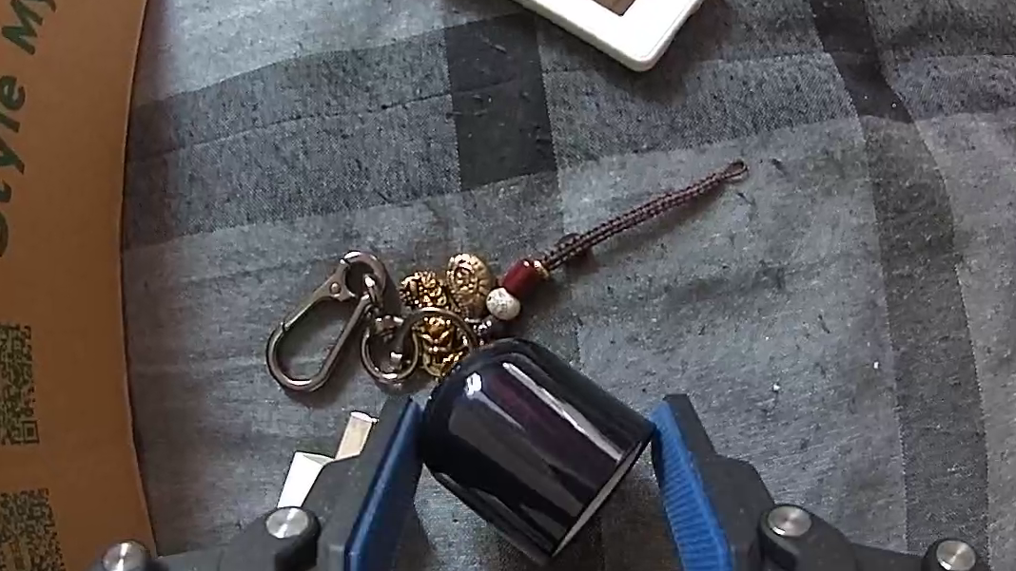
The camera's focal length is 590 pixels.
Question: From this view, does the dark glossy cylinder appear narrower than 90 mm? (Y/N)
Answer: Y

Question: Relative to the dark glossy cylinder near <537, 447>, how far left/right, up/down and forward/back is the clip near <399, 318>, using the camera's directions? In mm, please.
Answer: left: 37 mm, then up: 20 mm, then forward: 46 mm

